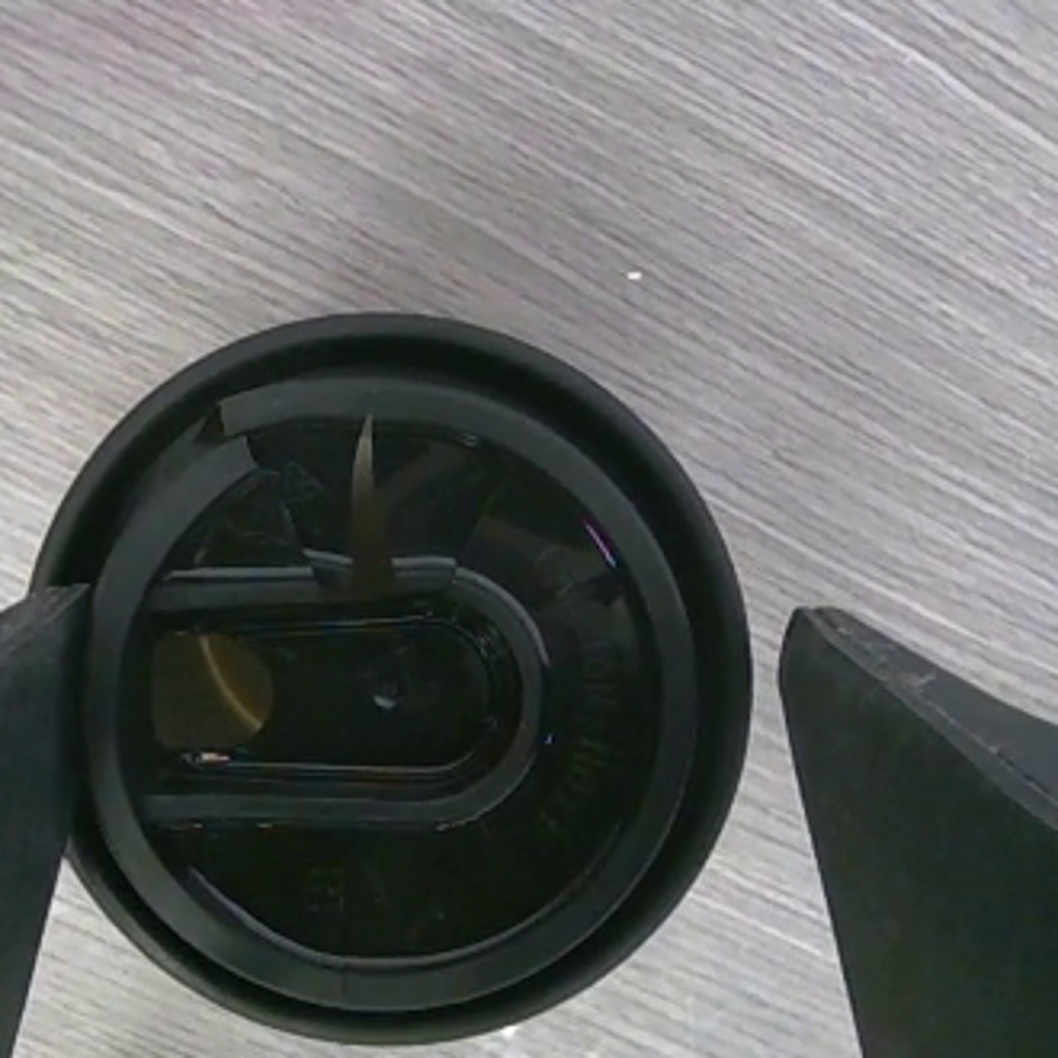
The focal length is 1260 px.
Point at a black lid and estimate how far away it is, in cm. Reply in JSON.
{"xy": [421, 697], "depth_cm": 14.2}
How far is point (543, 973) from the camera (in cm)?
14.1
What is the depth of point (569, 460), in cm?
14.4
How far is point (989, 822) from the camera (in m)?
0.09
